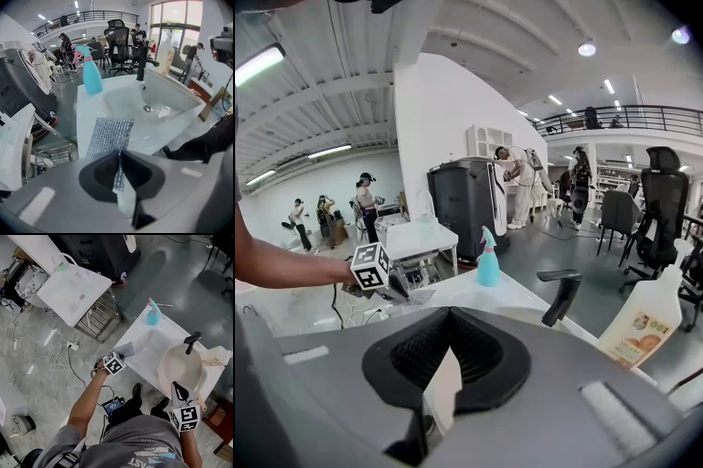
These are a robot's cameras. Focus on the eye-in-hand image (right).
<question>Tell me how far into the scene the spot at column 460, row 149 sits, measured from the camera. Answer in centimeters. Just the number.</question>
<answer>225.6</answer>
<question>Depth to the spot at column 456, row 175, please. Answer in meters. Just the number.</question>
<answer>1.177</answer>
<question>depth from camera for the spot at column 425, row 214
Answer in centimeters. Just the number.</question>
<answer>135.4</answer>
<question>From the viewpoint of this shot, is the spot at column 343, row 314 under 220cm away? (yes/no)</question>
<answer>Yes.</answer>
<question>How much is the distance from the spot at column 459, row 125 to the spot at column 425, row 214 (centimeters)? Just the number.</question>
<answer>185.1</answer>
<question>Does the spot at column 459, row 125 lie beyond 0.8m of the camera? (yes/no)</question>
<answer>Yes.</answer>
